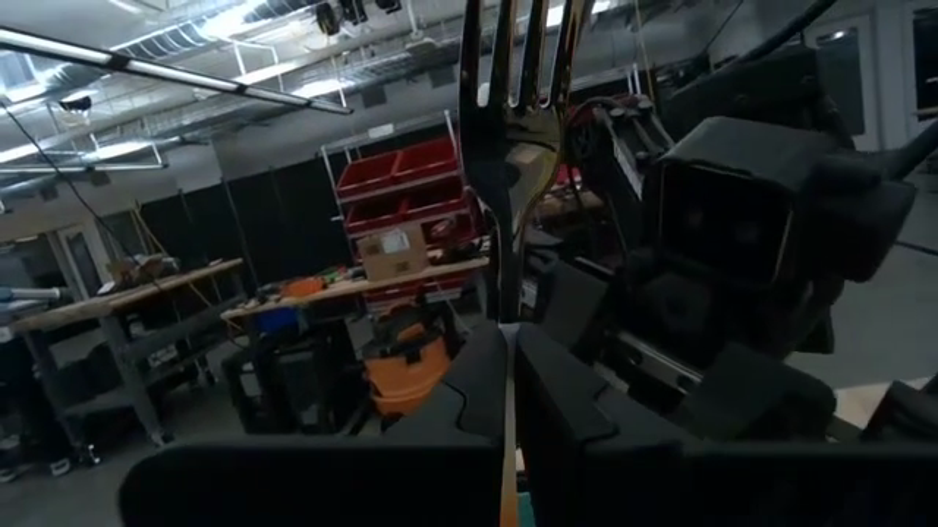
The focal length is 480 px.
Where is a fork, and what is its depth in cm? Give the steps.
Pixel: (509, 132)
Endpoints: (461, 145), (559, 164)
Apparent size = sqrt((559 - 461)**2 + (164 - 145)**2) = 100 px
Real size ~ 2.2 cm
Depth = focal length * real size / apparent size = 480 * 2.2 / 100 = 10.6 cm
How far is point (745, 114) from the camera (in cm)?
20.5
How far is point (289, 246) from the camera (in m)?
4.269
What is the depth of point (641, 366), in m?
0.180
